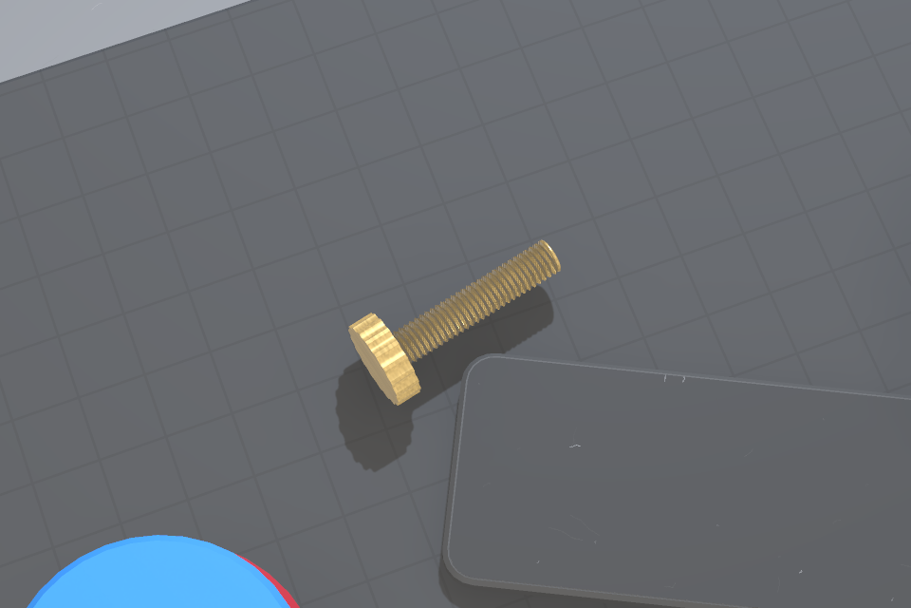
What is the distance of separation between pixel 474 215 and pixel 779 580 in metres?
0.153

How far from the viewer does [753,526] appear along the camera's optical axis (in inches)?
28.07

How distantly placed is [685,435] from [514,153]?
111 mm

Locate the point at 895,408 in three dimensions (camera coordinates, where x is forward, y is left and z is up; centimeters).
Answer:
(72.6, -13.6, -3.2)

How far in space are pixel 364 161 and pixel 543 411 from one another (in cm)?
10.5

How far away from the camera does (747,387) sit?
28.68 inches

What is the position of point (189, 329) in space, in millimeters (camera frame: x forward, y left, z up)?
(743, 84, -8)

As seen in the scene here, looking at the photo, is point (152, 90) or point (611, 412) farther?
point (152, 90)

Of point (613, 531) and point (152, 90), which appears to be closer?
point (613, 531)

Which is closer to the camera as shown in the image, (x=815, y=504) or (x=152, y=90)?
(x=815, y=504)

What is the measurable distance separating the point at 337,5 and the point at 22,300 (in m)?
0.144

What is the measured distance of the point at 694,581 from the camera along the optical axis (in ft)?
2.320

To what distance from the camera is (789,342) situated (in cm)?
74.2

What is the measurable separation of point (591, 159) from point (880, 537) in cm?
15.4

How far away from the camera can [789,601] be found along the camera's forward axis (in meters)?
0.705

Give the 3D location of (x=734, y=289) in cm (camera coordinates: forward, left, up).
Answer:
(74.8, -8.9, 0.5)

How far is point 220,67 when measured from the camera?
2.542 feet

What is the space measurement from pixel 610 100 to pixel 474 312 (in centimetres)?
9.5

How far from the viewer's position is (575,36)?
2.556ft

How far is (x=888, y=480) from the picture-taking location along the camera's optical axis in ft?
2.356

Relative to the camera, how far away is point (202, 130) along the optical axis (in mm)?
767
